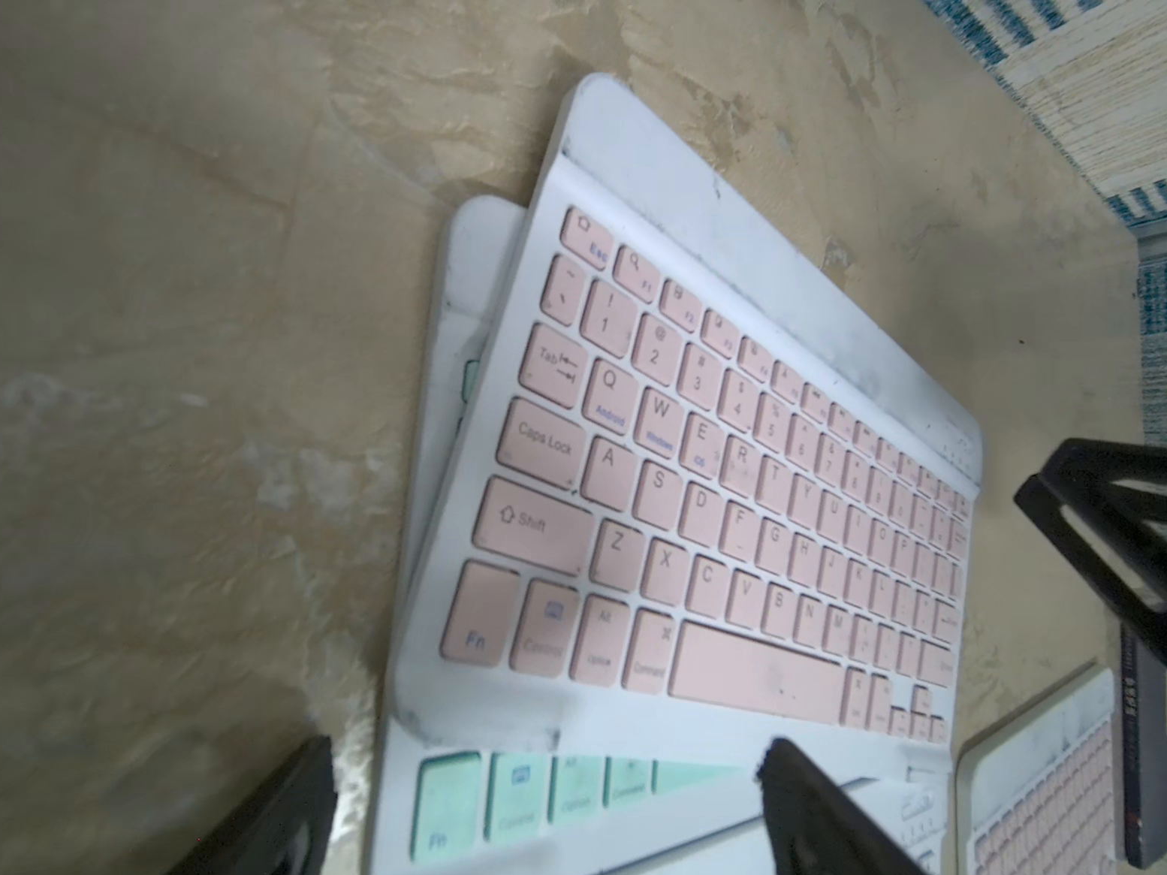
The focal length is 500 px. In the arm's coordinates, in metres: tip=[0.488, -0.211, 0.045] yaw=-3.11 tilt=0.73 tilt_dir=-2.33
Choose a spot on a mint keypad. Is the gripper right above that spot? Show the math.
Mint keypad: pixel (522, 795)
Where the gripper would land: (526, 696)
Offset right in the picture ≈ 0.001 m
Offset up in the picture ≈ -0.023 m
Picture right, in the arm's axes = (cos(yaw), sin(yaw)) = (cos(-3.11), sin(-3.11)) = (-1.000, -0.032)
Picture up, in the arm's axes = (-sin(yaw), cos(yaw)) = (0.032, -1.000)
Move = offset right * picture right + offset up * picture up = 0.001 * (-1.000, -0.032) + (-0.023) * (0.032, -1.000) = (-0.002, 0.023) m
New position = tip + move = (0.488, -0.211) + (-0.002, 0.023) = (0.486, -0.188) m
Length of the move = sqrt((-0.002)^2 + 0.023^2) = 0.023 m
Lined up (within 0.02 m)? 0.023 >= 0.02, so no
